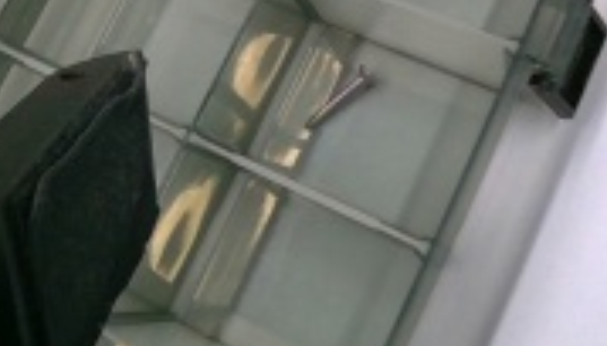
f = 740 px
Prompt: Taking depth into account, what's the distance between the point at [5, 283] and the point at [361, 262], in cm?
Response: 13.9 cm.

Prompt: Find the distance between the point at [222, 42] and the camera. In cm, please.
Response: 22.4 cm.

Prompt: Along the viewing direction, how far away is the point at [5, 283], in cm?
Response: 7.1 cm.

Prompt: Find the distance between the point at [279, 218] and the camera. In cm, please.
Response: 21.0 cm.

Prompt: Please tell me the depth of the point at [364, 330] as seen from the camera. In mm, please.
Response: 200 mm.

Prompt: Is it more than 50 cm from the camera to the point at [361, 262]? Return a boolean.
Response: False

